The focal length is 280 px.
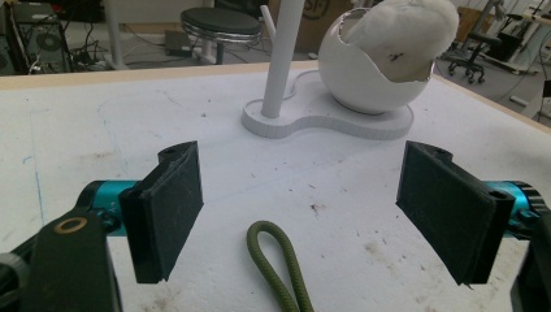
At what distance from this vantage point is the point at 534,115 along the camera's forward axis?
92.30 inches

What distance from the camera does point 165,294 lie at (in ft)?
0.490

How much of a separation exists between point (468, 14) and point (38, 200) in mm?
4794

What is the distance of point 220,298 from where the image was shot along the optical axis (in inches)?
6.05

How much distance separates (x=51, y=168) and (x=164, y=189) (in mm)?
184

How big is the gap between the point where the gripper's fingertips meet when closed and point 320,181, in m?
0.142

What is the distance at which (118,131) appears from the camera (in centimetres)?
24.9

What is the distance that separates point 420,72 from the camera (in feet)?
1.085

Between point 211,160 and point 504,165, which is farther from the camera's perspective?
point 504,165

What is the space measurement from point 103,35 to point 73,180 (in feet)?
7.256

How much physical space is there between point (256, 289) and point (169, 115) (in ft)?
0.645

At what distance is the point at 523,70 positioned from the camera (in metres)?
3.524

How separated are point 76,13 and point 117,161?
2500 millimetres

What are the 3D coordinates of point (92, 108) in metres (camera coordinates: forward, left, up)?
(0.269, 0.175, 0.045)

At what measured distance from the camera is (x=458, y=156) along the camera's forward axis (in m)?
0.355

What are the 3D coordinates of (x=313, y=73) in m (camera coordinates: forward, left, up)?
(0.427, -0.060, 0.124)

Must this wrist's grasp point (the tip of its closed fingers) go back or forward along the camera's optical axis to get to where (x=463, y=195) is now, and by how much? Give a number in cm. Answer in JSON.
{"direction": "back", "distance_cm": 3.9}

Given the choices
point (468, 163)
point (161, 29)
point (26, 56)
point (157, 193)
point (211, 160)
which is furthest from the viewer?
point (161, 29)

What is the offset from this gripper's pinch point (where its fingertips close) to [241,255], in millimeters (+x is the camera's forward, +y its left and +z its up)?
(64, 32, -56)

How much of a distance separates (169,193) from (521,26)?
15.683ft

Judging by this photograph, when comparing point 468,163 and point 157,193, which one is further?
point 468,163

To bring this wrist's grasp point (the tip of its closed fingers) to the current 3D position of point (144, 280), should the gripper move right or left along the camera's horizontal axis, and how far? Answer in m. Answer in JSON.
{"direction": "left", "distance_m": 0.044}

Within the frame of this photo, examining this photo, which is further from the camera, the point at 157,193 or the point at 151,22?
the point at 151,22

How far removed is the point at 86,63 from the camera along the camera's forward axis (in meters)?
1.571

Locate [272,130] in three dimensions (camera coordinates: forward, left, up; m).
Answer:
(0.286, 0.002, 0.025)

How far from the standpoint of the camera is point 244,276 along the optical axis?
0.166m

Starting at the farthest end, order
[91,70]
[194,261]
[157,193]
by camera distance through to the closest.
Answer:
[91,70] → [194,261] → [157,193]
